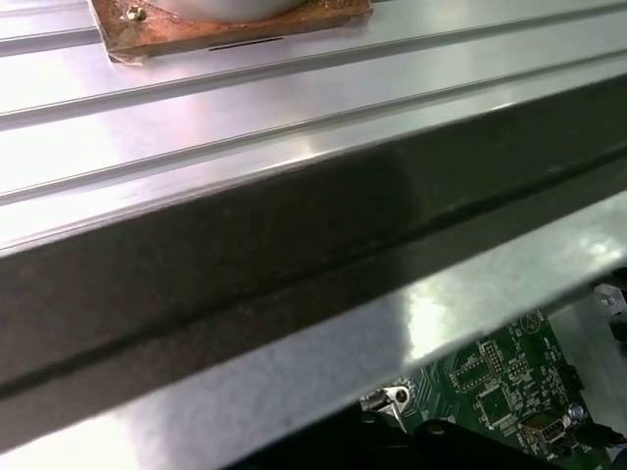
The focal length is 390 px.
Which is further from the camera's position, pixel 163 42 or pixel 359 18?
pixel 359 18

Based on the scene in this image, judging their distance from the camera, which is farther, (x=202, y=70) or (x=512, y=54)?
(x=512, y=54)

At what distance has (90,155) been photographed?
19.1cm

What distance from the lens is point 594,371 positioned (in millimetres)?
226

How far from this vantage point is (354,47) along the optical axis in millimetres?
241

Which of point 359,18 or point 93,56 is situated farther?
point 359,18

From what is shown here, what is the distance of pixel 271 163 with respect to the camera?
210mm

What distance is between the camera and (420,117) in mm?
237

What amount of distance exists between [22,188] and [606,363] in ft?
1.08

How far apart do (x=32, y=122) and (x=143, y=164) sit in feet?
0.18

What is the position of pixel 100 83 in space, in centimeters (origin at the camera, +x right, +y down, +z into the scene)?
(-11.0, -8.1, 20.0)

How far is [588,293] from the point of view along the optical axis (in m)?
0.24

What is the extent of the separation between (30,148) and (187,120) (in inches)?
2.95

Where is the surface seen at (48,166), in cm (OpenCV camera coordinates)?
(-12.6, -3.5, 18.5)

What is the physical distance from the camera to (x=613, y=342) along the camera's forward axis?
0.23 metres

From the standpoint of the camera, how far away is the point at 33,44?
197 mm

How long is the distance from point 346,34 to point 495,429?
0.24 meters

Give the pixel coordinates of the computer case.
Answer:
(295, 255)
